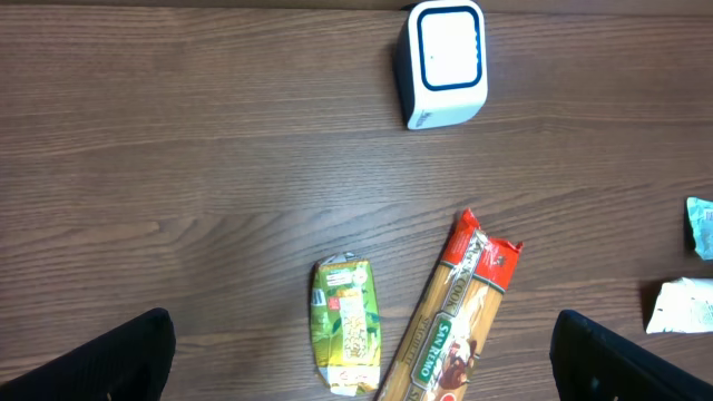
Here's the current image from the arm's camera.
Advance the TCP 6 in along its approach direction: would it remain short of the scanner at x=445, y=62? yep
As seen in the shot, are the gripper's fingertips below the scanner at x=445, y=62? yep
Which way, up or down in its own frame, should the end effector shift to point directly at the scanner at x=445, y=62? up
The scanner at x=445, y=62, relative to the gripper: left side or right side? right
